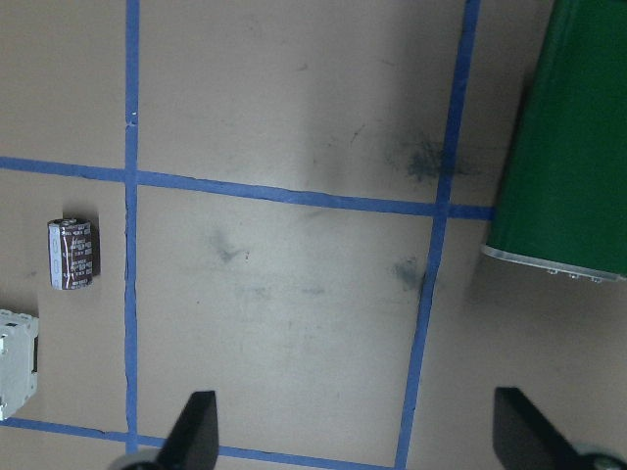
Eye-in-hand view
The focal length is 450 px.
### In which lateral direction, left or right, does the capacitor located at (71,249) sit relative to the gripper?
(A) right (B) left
(B)

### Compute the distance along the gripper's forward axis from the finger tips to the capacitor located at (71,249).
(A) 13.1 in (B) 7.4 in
(B)

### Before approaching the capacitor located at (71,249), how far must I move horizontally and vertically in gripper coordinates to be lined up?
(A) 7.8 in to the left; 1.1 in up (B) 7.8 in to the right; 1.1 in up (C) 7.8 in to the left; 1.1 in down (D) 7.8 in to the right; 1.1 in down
(A)

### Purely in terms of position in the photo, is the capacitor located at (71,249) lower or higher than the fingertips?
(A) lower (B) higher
(B)

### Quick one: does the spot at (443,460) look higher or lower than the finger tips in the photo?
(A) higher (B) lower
(B)

